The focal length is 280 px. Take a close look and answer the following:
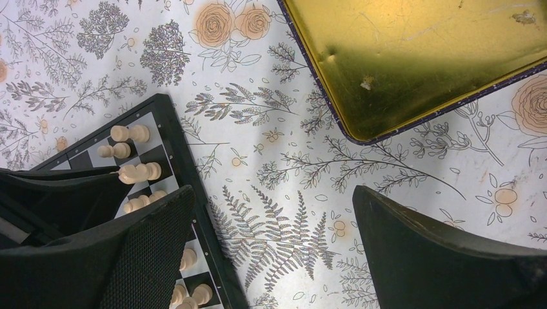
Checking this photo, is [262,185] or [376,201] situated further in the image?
[262,185]

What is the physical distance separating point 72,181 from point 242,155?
0.438 feet

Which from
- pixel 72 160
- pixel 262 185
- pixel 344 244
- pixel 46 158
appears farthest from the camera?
pixel 46 158

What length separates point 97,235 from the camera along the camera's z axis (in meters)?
0.080

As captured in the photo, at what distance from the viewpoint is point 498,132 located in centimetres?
19.0

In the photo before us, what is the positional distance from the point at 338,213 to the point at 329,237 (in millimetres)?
23

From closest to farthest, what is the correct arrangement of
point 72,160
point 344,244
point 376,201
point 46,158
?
point 376,201 < point 344,244 < point 72,160 < point 46,158

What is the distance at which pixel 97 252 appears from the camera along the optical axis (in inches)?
2.71

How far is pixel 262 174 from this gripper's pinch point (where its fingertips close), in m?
0.100

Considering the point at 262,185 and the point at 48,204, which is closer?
the point at 48,204

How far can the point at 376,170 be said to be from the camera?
0.218m

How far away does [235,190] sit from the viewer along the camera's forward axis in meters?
0.259

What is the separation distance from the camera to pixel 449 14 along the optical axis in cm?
19.1

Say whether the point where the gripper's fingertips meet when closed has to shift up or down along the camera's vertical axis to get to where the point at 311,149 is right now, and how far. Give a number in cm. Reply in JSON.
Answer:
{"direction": "up", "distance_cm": 2.5}

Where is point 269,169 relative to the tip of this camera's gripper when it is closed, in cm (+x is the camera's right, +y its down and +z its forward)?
(-0.5, -0.8, 9.7)

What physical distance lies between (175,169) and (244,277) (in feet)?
0.394

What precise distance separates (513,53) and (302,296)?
24.1cm

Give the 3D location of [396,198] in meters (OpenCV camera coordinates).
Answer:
(0.093, 0.032, 0.214)

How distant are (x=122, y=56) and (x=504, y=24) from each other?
33.2 cm

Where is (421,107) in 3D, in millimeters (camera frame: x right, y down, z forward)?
(105, -36, 201)

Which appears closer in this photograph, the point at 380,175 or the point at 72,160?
the point at 380,175

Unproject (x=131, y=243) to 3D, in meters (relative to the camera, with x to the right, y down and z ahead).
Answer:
(-0.044, 0.026, 0.085)

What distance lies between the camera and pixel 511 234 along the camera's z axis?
0.192 metres

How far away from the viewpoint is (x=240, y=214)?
25.9 centimetres

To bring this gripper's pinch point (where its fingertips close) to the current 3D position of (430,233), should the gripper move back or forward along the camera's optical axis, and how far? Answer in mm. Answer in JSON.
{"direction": "back", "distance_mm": 67}

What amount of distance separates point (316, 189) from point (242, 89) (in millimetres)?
110

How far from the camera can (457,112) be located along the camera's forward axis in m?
0.197
